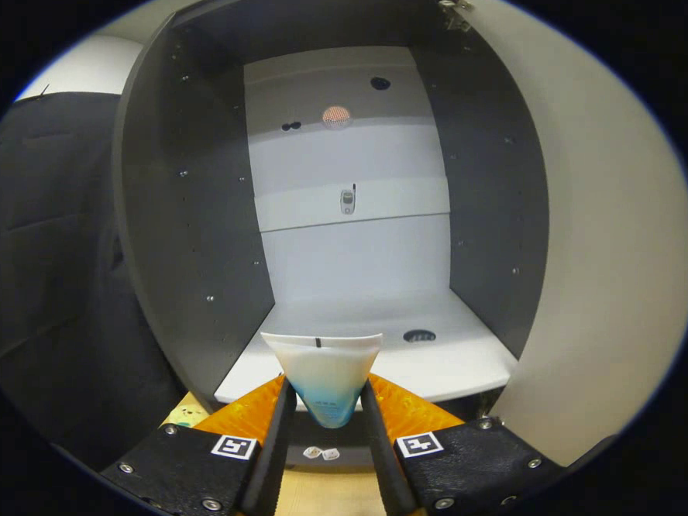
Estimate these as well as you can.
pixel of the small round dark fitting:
(419,336)
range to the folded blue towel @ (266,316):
Not found
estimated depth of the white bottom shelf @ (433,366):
0.252 meters
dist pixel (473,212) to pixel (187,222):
0.367 meters
